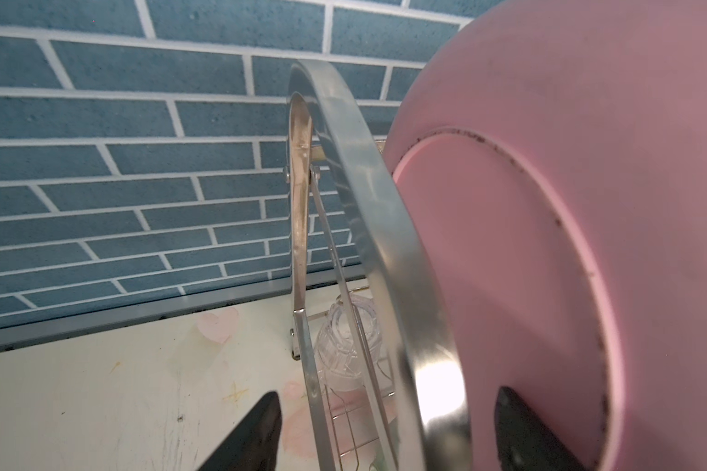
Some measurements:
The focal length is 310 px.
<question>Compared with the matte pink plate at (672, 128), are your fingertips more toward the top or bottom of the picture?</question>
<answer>bottom</answer>
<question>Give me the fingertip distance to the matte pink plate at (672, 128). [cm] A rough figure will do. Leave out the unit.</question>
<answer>9</answer>
